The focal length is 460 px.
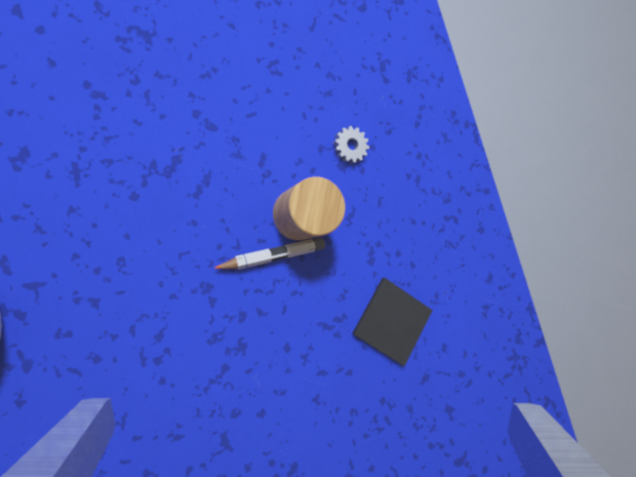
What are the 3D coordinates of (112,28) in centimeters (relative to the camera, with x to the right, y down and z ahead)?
(-15.2, -15.5, 34.1)

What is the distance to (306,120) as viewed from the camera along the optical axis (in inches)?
15.21

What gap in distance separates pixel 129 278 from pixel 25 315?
0.225 ft

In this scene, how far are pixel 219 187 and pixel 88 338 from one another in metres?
0.142

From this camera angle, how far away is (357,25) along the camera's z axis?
409mm

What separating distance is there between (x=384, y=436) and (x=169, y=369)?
187 mm

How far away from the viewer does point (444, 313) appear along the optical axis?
41.8 cm

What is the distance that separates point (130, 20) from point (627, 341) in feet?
5.557

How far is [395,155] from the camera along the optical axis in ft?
1.352

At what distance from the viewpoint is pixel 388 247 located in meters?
0.403

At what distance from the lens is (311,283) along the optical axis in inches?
14.88

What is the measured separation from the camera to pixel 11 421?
0.304m

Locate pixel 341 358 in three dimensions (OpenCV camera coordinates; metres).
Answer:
(0.019, 0.100, 0.382)

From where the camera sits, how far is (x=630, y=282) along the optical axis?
151.3 cm

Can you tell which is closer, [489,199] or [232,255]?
[232,255]

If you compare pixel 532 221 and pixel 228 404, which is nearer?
pixel 228 404
